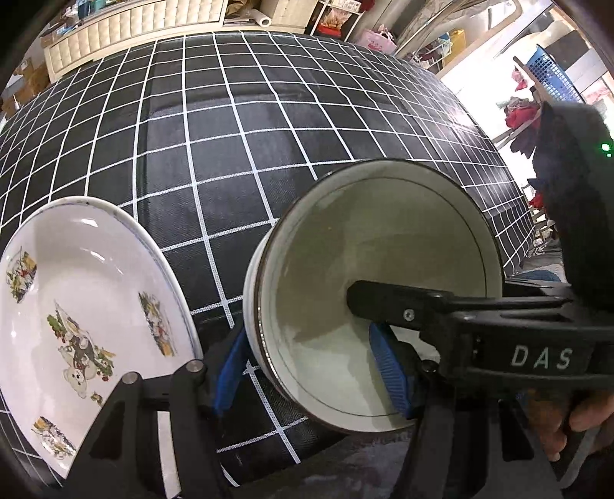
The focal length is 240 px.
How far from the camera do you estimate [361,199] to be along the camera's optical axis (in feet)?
0.310

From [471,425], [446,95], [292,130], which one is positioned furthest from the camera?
[446,95]

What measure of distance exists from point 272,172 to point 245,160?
0.026m

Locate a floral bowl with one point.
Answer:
(96, 281)

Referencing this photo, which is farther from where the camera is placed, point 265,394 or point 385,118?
point 385,118

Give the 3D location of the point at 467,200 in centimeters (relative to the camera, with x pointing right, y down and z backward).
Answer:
(6.7, -2.4, -8.1)

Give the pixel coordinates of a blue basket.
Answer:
(553, 77)

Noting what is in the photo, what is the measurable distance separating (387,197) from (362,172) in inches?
0.79

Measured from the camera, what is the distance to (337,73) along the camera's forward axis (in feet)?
0.942

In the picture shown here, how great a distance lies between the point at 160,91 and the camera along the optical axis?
174 millimetres

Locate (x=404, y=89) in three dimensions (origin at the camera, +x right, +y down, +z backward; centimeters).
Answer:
(18.9, -33.8, -35.5)

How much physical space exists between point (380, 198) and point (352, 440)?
0.569ft

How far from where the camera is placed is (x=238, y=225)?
0.538 feet

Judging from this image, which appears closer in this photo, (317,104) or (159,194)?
(159,194)

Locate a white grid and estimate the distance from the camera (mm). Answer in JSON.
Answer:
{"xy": [230, 153], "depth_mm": 180}

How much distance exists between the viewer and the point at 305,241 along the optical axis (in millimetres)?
97

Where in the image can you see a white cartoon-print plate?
(88, 307)

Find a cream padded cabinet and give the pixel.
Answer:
(134, 27)

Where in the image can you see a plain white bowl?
(251,291)

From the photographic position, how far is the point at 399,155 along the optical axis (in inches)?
10.22

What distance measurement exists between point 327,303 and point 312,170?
0.137 metres

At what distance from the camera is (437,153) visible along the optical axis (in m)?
0.302

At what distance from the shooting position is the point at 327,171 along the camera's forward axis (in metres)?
0.209
